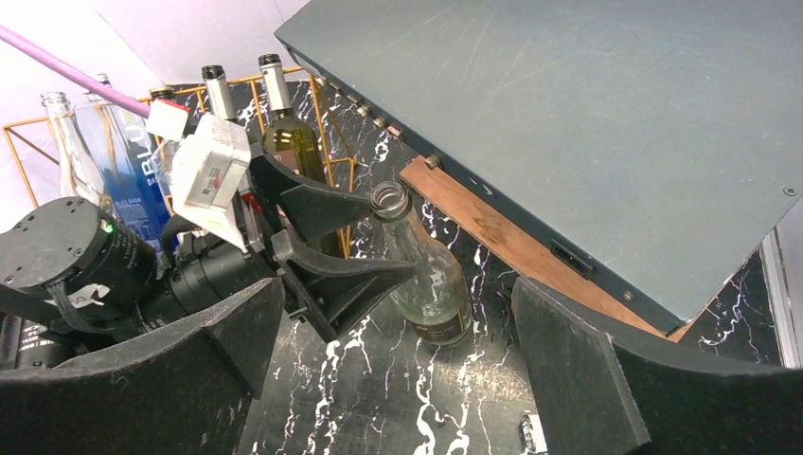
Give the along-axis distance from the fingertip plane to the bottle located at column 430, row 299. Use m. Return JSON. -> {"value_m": 0.128}
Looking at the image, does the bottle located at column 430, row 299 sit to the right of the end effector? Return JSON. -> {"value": true}
